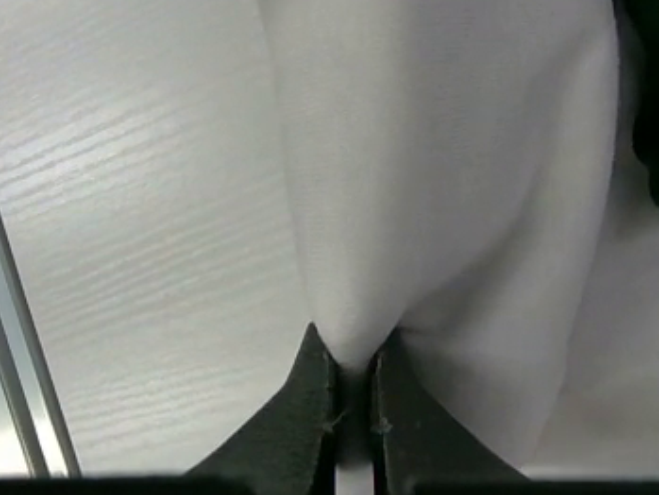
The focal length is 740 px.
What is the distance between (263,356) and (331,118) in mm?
108

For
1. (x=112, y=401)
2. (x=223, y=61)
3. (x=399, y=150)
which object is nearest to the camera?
(x=399, y=150)

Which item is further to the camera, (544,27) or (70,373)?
(70,373)

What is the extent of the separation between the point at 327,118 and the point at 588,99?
0.167ft

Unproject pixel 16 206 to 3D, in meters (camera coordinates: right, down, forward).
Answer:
(-0.107, -0.014, 0.257)

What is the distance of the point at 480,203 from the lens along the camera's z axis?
0.432 ft

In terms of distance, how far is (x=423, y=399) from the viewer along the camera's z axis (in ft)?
0.35

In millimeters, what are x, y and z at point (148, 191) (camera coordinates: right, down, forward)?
(-55, -17, 228)

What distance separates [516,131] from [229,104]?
0.331 ft

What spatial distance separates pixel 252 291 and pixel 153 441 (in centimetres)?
6.7

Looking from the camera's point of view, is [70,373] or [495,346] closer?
[495,346]

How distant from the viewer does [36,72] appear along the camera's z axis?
243 millimetres

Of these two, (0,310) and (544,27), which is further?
(0,310)

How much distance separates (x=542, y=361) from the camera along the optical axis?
14.4 cm

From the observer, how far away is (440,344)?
5.40 inches

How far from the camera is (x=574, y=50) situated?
13.6cm

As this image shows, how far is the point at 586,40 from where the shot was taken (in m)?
0.14

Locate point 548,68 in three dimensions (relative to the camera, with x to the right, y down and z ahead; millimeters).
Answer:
(40, -33, 134)

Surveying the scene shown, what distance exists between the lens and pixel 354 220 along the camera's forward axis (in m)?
0.12

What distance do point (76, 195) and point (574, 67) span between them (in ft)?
0.55

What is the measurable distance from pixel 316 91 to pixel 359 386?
0.166 feet

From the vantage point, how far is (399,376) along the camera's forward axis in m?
0.12

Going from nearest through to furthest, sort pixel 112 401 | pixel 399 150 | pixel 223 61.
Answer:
pixel 399 150, pixel 223 61, pixel 112 401
